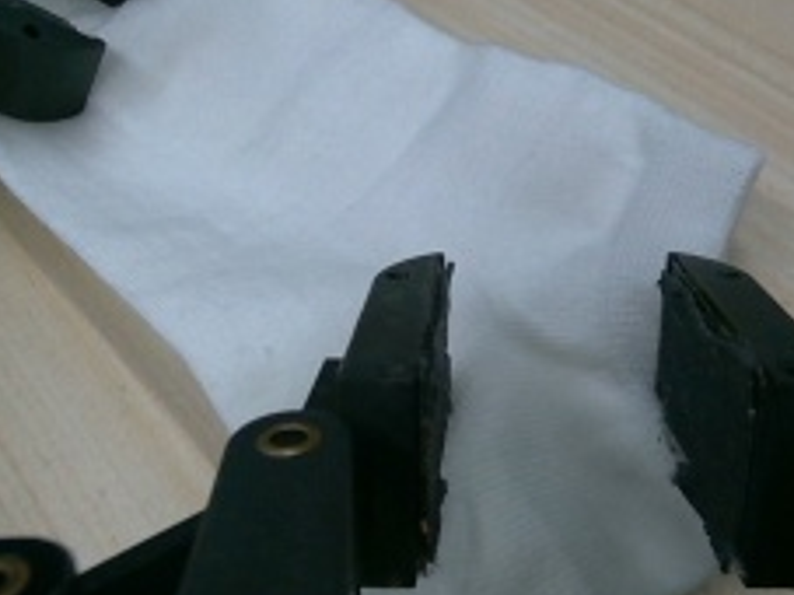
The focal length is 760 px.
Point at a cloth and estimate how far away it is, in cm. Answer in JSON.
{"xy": [306, 141], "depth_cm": 13.6}
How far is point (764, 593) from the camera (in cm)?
10.4
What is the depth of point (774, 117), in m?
0.143
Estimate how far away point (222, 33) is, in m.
0.160
